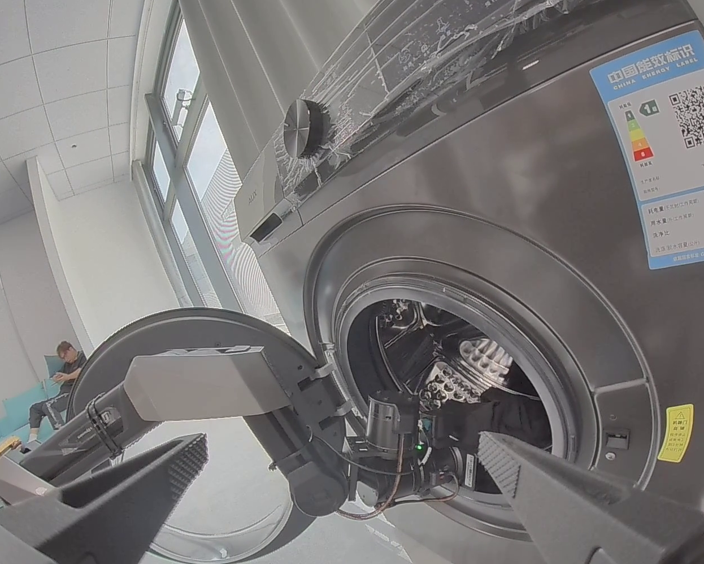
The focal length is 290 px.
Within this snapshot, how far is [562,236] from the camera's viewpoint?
15.3cm

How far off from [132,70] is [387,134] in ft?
10.34

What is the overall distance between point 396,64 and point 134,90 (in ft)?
10.78

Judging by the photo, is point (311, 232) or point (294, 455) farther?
point (311, 232)

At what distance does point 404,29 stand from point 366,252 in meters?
0.20

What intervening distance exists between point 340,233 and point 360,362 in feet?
0.69

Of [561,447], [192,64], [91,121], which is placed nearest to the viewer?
[561,447]

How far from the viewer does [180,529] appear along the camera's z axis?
0.32 meters

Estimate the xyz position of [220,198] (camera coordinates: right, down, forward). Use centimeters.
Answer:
(-101.2, -65.3, 210.7)

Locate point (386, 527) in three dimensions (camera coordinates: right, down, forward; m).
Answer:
(0.091, 0.609, 0.593)

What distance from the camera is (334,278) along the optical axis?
0.36 m

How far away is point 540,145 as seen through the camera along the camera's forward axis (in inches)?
5.54

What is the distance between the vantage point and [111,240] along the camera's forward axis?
2.98 metres

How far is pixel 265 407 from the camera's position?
0.813 ft

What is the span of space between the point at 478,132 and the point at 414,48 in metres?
0.07

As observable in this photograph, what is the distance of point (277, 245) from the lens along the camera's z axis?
0.43 metres

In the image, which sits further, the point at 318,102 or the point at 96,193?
the point at 96,193

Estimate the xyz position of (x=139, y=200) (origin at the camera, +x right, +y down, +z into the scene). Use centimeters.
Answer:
(-282.6, -110.4, 329.7)

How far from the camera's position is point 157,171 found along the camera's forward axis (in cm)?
302.6

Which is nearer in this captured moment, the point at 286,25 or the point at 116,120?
the point at 286,25

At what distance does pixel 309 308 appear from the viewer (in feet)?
1.44

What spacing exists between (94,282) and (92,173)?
1.35 metres

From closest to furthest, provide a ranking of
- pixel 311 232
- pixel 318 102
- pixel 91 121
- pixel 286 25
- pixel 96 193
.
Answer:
pixel 318 102 < pixel 311 232 < pixel 286 25 < pixel 91 121 < pixel 96 193
